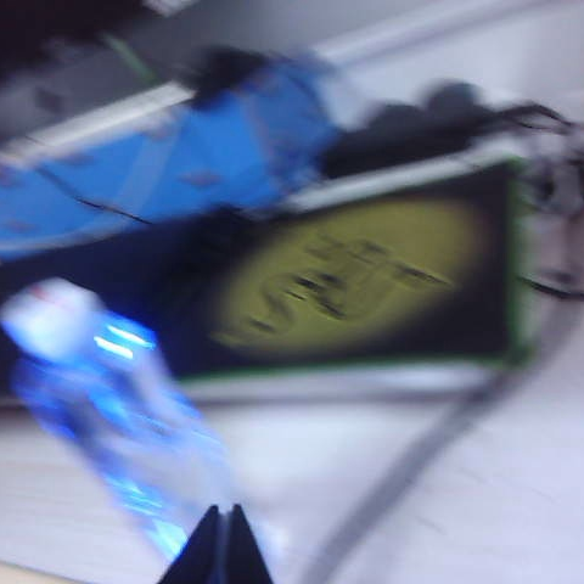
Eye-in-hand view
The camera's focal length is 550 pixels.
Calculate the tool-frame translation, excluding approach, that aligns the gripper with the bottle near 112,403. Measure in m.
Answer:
In gripper coordinates, pointing the fingers straight at the bottle near 112,403 calls for a shift of 0.062 m left and 0.081 m down.
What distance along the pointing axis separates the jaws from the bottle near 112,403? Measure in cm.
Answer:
Ignoring sideways offset, the bottle near 112,403 is ahead of the fingertips along the gripper's pointing direction by 11.1 cm.
